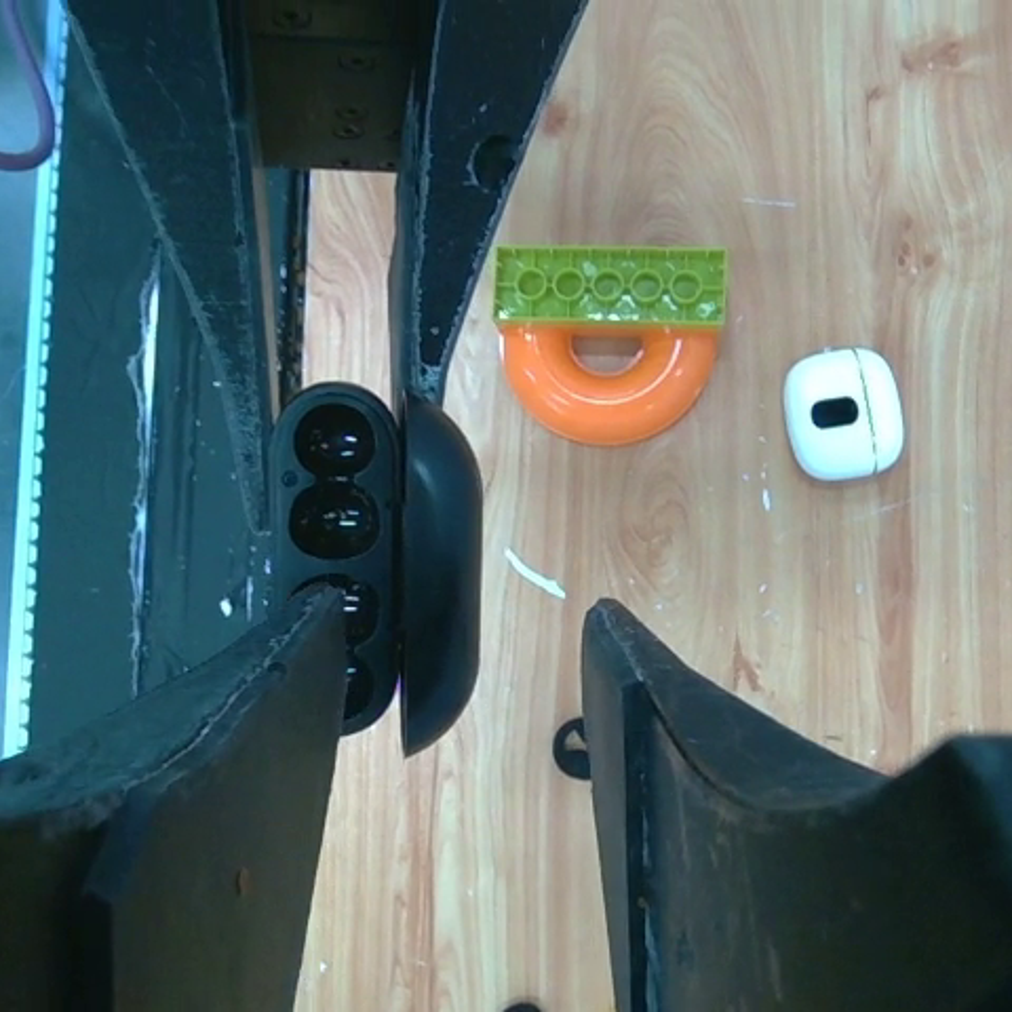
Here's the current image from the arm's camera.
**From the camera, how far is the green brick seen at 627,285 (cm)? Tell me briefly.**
Relative to the camera, the green brick seen at 627,285 sits at a depth of 37.8cm.

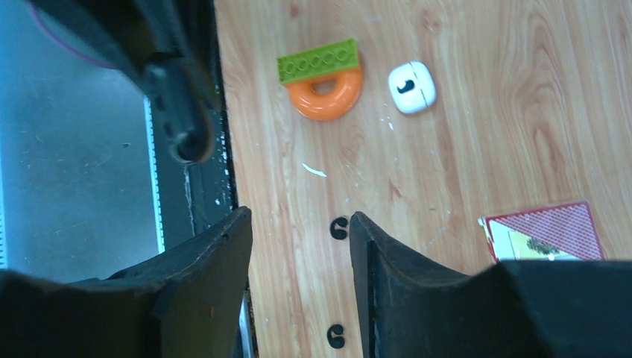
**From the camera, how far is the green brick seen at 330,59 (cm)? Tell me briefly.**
Relative to the camera, the green brick seen at 330,59 sits at a depth of 37.1cm.

